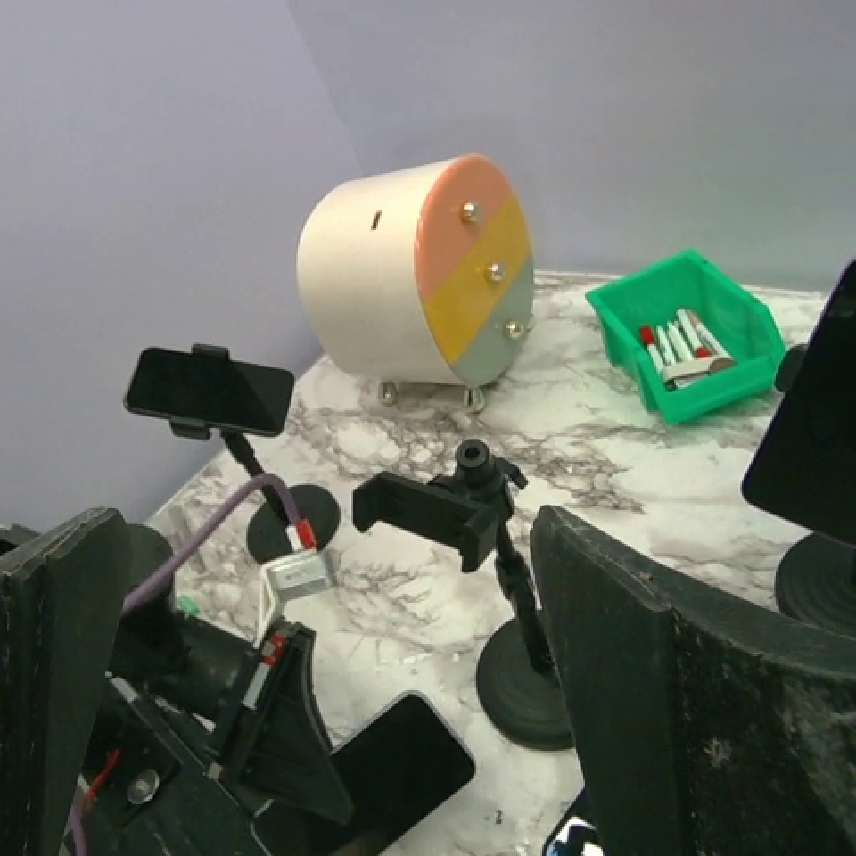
How far ahead of the fingertips, in the direction they point, is the black clamp stand at (460, 509)?
Still 0.112 m.
Sideways distance, fingertips to the black clamp stand at (460, 509)?
Should be 0.059 m right.
Check whether the black phone at (833, 471) sits less than 0.2 m away from the jaw tips.
No
